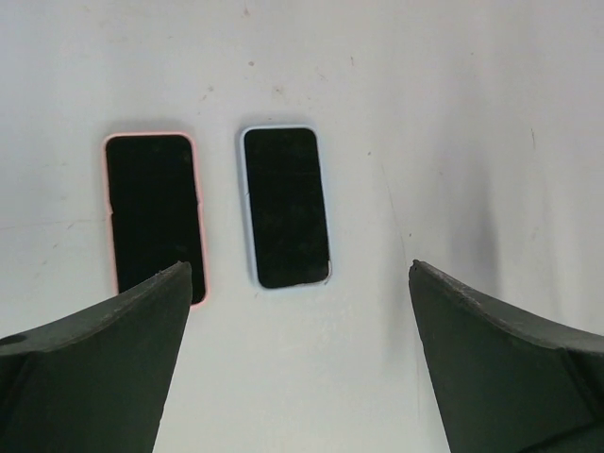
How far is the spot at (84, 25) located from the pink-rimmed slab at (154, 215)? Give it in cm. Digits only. 17.1
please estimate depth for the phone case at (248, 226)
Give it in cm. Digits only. 33.1
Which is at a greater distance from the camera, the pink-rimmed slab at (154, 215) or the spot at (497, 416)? pink-rimmed slab at (154, 215)
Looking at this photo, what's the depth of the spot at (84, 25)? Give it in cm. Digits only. 30.9
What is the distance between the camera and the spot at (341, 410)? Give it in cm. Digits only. 33.9
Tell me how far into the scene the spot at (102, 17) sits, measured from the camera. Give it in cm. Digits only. 31.3
